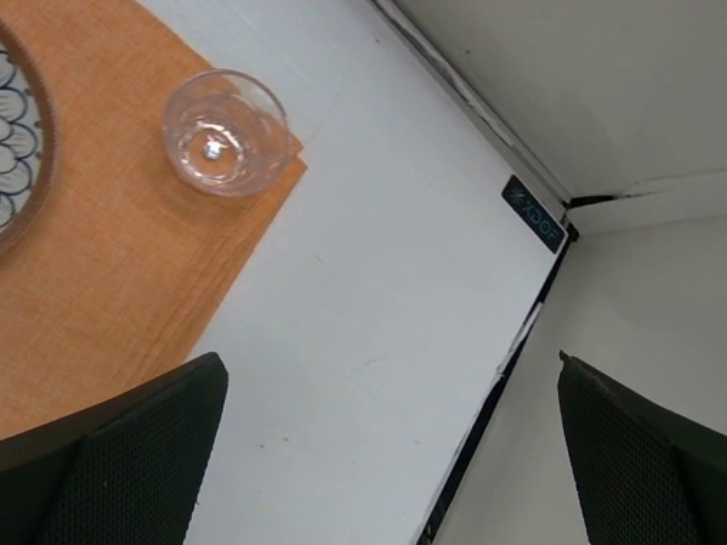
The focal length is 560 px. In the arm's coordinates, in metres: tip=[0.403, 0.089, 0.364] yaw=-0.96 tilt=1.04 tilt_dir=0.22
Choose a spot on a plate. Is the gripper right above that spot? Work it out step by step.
Plate: pixel (5, 118)
Where the gripper would land: (169, 338)
Gap right in the picture ≈ -0.107 m
Gap up in the picture ≈ 0.148 m
Picture right, in the arm's axes = (cos(yaw), sin(yaw)) = (cos(-0.96), sin(-0.96)) = (0.574, -0.819)
Picture up, in the arm's axes = (-sin(yaw), cos(yaw)) = (0.819, 0.574)
Move = gap right · picture right + gap up · picture up = -0.107 · (0.574, -0.819) + 0.148 · (0.819, 0.574) = (0.060, 0.173) m
Target = tip + move = (0.403, 0.089) + (0.060, 0.173) = (0.463, 0.262) m
Distance to move = √(0.060² + 0.173²) = 0.183 m
Lined up (within 0.02 m)? 0.183 ≥ 0.02, so no
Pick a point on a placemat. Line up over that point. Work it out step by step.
Placemat: pixel (100, 302)
Where the gripper would land: (169, 338)
Gap right in the picture ≈ -0.047 m
Gap up in the picture ≈ 0.027 m
Picture right, in the arm's axes = (cos(yaw), sin(yaw)) = (cos(-0.96), sin(-0.96)) = (0.574, -0.819)
Picture up, in the arm's axes = (-sin(yaw), cos(yaw)) = (0.819, 0.574)
Move = gap right · picture right + gap up · picture up = -0.047 · (0.574, -0.819) + 0.027 · (0.819, 0.574) = (-0.005, 0.054) m
Target = tip + move = (0.403, 0.089) + (-0.005, 0.054) = (0.398, 0.143) m
Distance to move = √((-0.005)² + 0.054²) = 0.054 m
Lined up already (within 0.02 m)? 0.054 ≥ 0.02, so no
